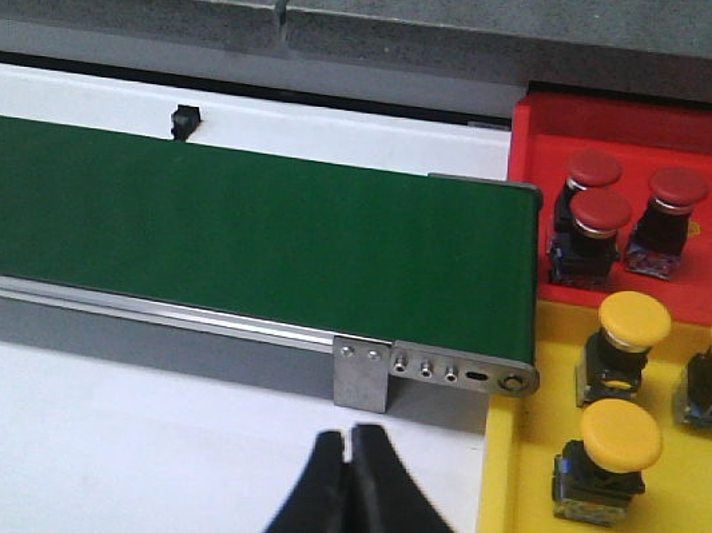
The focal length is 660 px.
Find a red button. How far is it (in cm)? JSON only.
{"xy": [679, 187], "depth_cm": 43.4}
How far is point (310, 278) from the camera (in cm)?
39.3
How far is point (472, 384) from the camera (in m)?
0.366
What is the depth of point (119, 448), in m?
0.398
